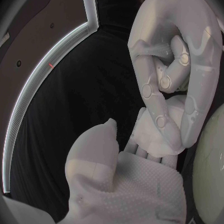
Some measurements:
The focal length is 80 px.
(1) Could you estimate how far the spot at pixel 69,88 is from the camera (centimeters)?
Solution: 77.1 cm.
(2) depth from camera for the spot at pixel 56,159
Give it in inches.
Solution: 21.9 in.
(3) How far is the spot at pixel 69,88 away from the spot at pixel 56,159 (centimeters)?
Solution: 60.8 cm.
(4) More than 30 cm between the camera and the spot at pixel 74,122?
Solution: Yes.
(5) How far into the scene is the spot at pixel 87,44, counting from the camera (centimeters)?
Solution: 98.6 cm.
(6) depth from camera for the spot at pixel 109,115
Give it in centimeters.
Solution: 61.5 cm.
